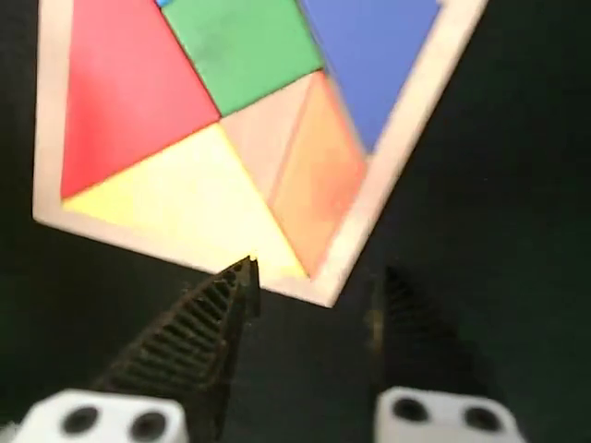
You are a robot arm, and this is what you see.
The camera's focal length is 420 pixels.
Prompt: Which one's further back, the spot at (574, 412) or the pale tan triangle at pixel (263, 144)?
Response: The spot at (574, 412).

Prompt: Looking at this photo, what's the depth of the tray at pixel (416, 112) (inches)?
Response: 5.6 inches.

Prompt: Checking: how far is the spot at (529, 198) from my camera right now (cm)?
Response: 15.9 centimetres.

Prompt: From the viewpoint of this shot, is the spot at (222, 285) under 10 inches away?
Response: Yes.

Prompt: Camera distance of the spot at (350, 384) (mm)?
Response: 204 millimetres.

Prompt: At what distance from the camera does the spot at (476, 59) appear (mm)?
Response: 137 millimetres.

